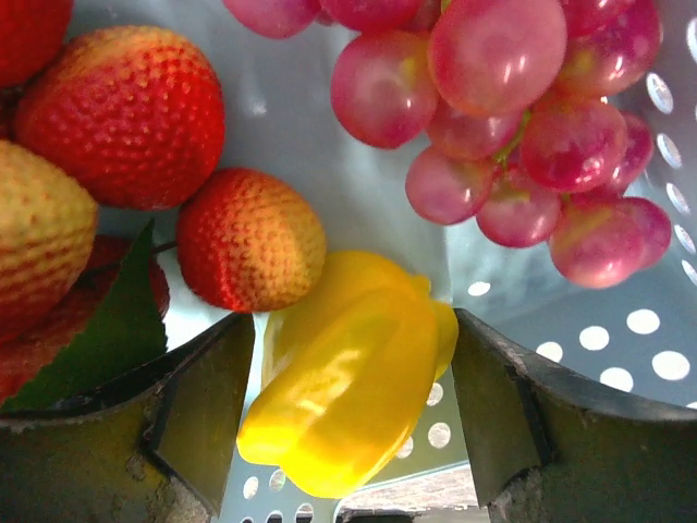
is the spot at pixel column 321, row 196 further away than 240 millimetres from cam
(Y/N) N.
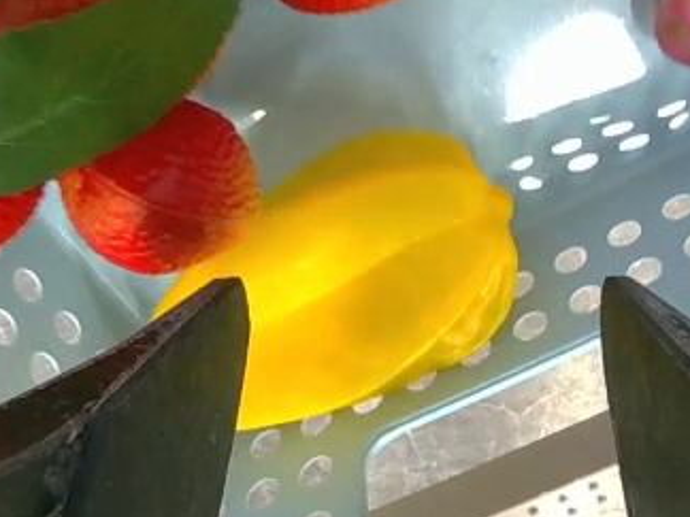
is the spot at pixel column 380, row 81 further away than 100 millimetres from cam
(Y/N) Y.
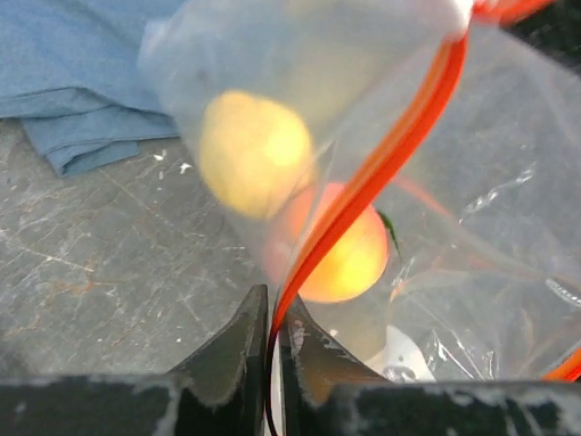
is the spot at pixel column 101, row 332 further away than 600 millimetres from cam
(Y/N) N.
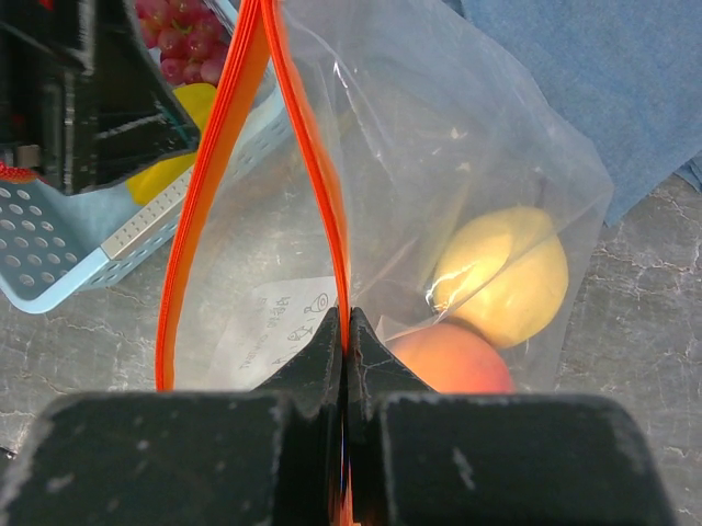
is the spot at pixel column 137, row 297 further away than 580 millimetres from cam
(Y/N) N.
